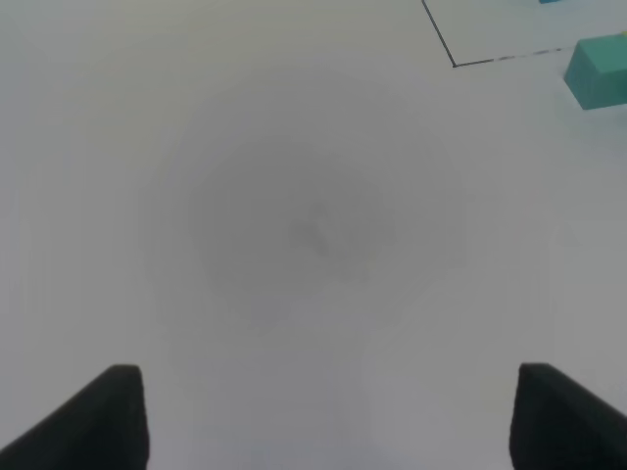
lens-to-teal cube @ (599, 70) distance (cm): 46.1
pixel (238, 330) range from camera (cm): 38.4
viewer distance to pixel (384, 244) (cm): 41.6
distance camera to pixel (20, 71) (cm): 54.3
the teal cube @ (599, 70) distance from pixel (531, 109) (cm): 5.5
